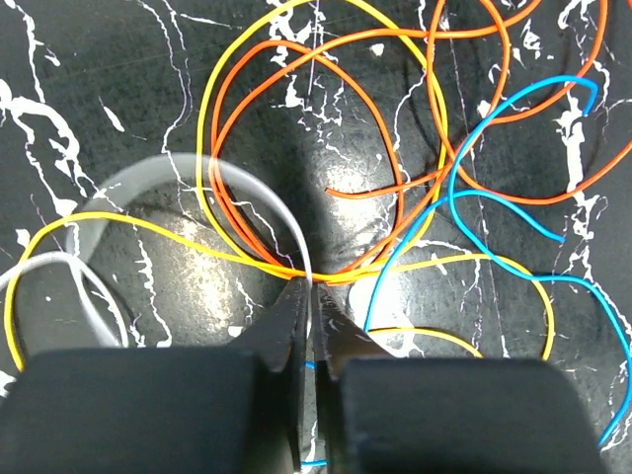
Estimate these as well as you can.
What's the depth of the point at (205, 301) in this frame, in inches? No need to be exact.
Estimated at 6 inches.
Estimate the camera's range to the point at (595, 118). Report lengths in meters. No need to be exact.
The camera is 0.15 meters from the point at (595, 118).
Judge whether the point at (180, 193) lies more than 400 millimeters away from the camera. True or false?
false
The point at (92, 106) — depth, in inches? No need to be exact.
Approximately 6 inches.
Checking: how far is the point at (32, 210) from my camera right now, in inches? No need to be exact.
6 inches from the camera.
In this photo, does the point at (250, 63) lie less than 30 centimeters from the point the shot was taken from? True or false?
true
